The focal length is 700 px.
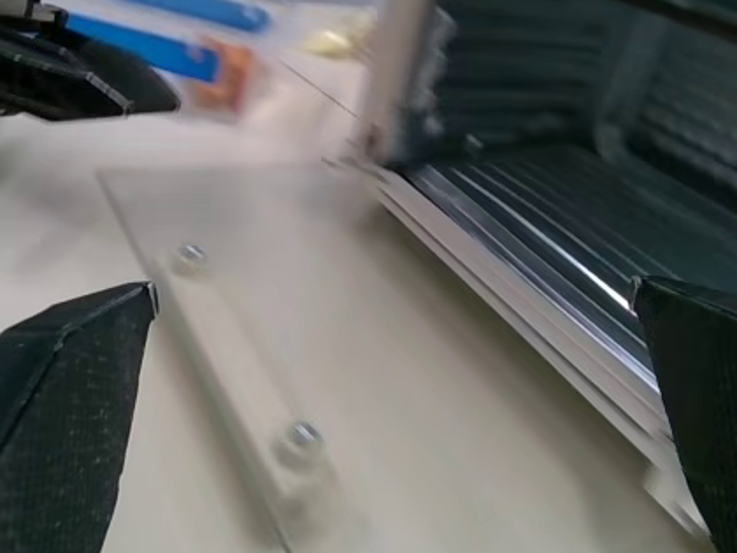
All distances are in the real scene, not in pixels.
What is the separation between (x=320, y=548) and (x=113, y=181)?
0.772 ft

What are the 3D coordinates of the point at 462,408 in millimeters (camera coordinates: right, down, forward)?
(36, 51, 273)

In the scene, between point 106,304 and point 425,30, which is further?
point 425,30

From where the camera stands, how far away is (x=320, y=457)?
0.23 meters

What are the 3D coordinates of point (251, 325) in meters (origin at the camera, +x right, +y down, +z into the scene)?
(-0.048, 0.020, 0.288)

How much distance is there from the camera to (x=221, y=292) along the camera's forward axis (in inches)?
11.81

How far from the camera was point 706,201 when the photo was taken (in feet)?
1.38

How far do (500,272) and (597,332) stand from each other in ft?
0.16

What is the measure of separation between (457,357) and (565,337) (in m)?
0.05

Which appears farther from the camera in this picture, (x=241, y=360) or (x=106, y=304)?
(x=241, y=360)

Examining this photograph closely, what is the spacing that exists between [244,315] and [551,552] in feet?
0.49

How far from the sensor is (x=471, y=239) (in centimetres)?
31.9

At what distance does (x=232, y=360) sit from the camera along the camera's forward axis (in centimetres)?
25.7

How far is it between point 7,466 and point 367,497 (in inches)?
7.10

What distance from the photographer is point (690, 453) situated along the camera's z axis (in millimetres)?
86

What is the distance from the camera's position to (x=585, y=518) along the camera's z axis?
242mm

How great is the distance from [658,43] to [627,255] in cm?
16.9

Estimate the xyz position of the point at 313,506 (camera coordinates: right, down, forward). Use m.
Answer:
(-0.018, 0.073, 0.224)

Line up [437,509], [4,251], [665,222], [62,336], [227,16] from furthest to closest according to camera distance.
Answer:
[227,16] → [665,222] → [4,251] → [437,509] → [62,336]

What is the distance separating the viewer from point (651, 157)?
1.473 ft

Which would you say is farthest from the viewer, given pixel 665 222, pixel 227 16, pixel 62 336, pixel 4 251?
pixel 227 16

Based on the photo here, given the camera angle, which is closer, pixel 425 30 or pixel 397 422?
pixel 397 422

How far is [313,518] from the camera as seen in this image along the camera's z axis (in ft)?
0.72
